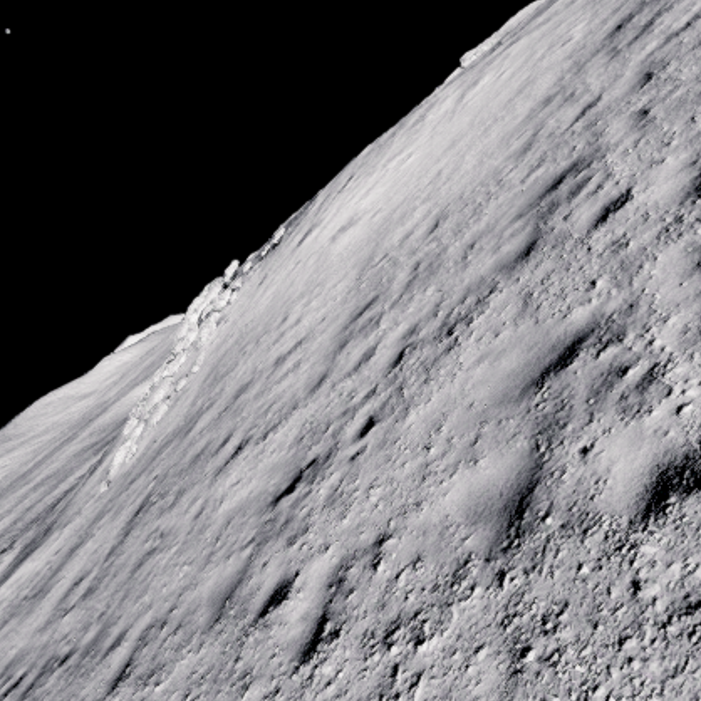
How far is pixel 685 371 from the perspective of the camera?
3.90 metres

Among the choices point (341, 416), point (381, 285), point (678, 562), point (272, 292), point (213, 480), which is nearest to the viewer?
point (678, 562)

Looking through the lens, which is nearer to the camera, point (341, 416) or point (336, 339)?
point (341, 416)

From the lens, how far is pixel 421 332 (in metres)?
7.91

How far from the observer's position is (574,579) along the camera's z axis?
10.8 feet

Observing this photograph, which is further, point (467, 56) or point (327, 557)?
point (467, 56)

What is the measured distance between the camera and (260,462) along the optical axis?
8.91 metres

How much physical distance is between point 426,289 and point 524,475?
16.8 feet

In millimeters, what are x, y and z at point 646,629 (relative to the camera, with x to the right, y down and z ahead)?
(1602, 1513, 2780)

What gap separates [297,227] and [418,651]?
18.0 meters

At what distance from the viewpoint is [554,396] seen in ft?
15.5

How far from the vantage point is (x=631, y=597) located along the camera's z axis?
296cm

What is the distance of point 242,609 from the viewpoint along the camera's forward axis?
19.7ft

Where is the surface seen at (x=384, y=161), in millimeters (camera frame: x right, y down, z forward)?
(1090, -5881, 17386)

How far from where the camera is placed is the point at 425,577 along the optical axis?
4.26 metres

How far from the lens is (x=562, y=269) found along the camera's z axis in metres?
6.26

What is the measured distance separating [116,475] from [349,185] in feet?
42.2

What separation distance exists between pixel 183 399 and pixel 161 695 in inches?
474

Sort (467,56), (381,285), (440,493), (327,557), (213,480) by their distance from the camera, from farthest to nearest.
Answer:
(467,56) > (381,285) > (213,480) > (327,557) > (440,493)

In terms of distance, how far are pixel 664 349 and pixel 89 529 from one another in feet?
52.8

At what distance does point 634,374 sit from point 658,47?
25.9ft

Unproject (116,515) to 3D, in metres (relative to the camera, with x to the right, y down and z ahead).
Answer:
(-6.11, 4.34, 13.79)

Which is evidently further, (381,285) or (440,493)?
(381,285)
